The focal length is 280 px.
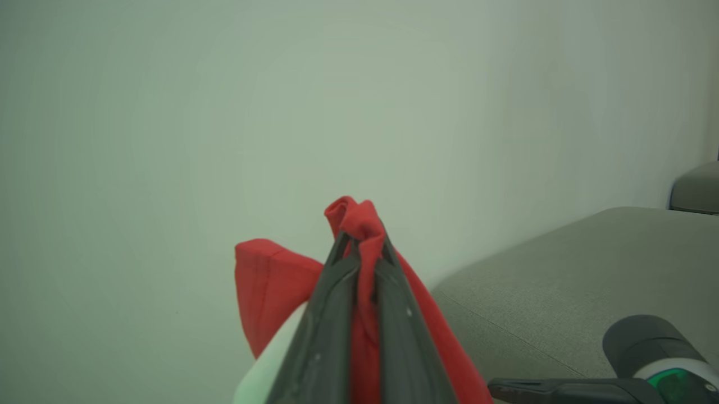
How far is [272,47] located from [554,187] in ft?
2.96

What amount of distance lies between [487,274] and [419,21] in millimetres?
602

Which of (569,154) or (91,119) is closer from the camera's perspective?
(91,119)

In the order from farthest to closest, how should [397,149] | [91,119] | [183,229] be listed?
[397,149], [183,229], [91,119]

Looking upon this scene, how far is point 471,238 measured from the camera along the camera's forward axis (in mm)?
763

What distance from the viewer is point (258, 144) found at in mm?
472

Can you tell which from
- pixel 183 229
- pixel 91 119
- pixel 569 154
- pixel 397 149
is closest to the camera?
pixel 91 119

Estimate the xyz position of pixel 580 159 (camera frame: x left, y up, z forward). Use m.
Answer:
(-0.727, 0.175, 0.877)

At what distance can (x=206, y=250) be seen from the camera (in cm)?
47.1

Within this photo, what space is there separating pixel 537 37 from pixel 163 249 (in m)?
0.98

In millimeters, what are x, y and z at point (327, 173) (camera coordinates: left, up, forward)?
(65, 78, 541)

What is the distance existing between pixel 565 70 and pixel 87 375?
129.3 cm

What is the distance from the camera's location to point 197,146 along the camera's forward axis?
43.0cm

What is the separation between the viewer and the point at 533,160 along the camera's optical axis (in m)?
0.79

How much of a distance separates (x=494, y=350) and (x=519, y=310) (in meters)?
0.10

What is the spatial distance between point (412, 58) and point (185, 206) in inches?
20.23

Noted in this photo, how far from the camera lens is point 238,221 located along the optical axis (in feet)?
1.59

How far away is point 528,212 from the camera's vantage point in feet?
2.78

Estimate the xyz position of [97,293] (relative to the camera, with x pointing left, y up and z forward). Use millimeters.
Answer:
(415, -128, 406)

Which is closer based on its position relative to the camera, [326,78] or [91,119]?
[91,119]

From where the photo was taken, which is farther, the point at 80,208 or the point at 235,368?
the point at 235,368

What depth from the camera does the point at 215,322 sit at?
1.626 ft

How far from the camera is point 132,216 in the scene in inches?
16.18
